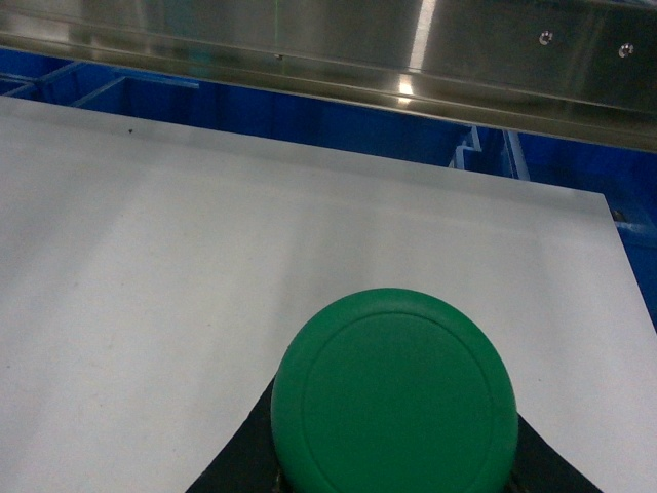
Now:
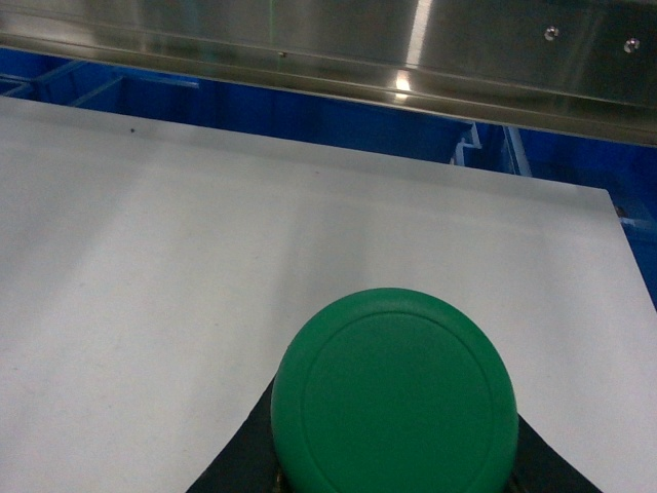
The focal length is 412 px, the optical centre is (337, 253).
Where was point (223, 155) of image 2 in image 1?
[221, 156]
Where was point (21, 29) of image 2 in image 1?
[21, 29]
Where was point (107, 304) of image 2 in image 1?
[102, 304]
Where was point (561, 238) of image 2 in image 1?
[558, 243]
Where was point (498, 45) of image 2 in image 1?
[495, 49]
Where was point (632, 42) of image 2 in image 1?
[627, 47]
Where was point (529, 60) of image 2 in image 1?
[526, 64]
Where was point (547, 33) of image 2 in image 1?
[542, 37]
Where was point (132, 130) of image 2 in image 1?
[131, 131]
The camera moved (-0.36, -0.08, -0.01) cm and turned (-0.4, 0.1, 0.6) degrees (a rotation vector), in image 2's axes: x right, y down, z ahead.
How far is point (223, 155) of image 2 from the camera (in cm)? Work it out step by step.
Match in image 1: (221, 156)
Lens distortion: small
With the camera's turn undone = (221, 156) rotated by (0.4, -0.1, -0.6) degrees = (219, 154)
Shift in x = 219 - 223 = -4 px, too small to triangulate
Estimated depth ≈ 41.7 cm
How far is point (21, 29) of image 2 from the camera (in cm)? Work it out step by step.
Match in image 1: (21, 29)
Lens distortion: small
With the camera's turn undone = (21, 29) rotated by (0.4, -0.1, -0.6) degrees = (16, 28)
Shift in x = 16 - 21 = -5 px, too small to triangulate
Estimated depth ≈ 35.8 cm
